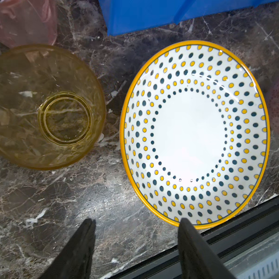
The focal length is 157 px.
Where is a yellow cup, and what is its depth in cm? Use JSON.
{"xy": [40, 106], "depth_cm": 18.6}
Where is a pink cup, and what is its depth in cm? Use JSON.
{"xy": [15, 21], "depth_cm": 12.0}
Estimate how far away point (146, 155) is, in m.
0.194
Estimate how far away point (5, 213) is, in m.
0.184
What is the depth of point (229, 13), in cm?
25.6
